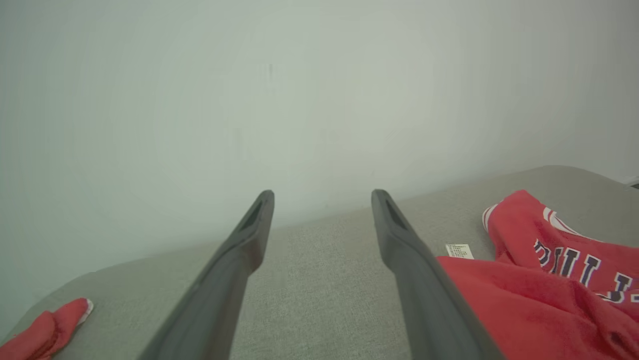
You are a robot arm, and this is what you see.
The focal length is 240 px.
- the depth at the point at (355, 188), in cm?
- 58.4 centimetres
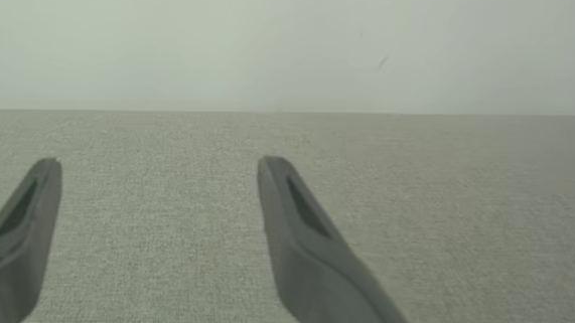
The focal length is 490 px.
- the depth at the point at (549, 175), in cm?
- 41.5 centimetres
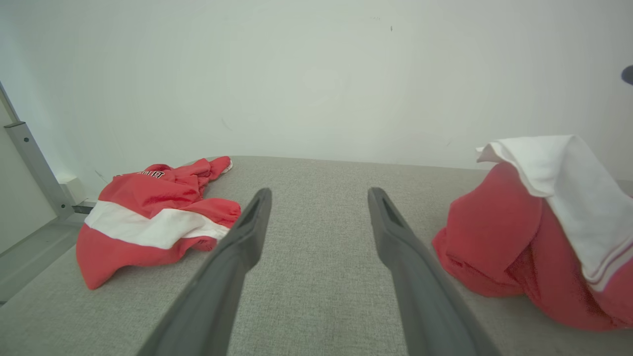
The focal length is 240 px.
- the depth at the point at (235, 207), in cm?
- 27.3 centimetres
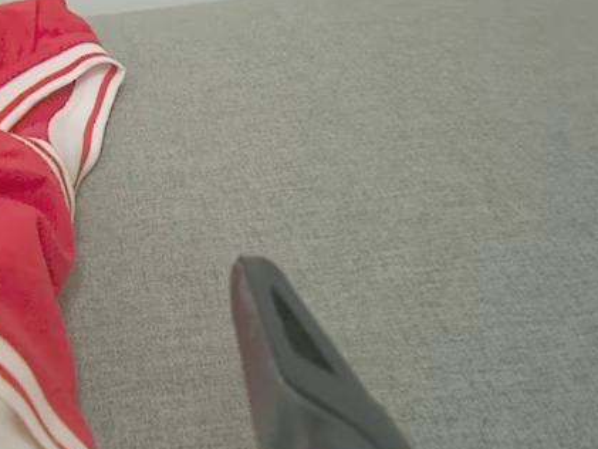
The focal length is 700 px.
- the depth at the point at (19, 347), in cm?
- 15.0 centimetres
